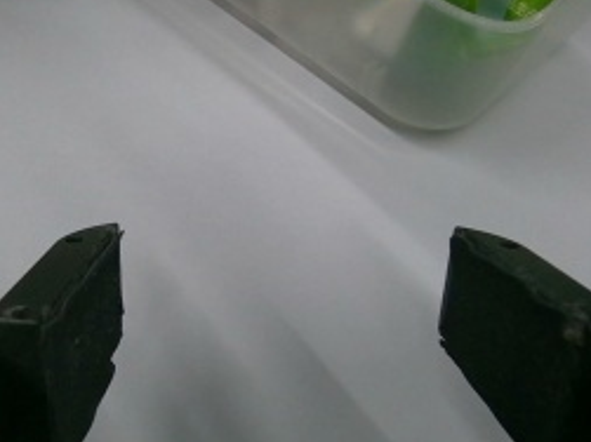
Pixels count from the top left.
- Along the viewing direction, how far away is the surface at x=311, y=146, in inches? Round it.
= 7
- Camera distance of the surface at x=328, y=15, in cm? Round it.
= 17
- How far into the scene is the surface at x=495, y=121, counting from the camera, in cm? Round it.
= 20
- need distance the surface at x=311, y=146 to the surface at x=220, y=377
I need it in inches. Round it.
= 3
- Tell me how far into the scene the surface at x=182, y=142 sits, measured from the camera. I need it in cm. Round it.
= 17
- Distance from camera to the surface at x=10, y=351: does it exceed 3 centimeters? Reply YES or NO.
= YES.
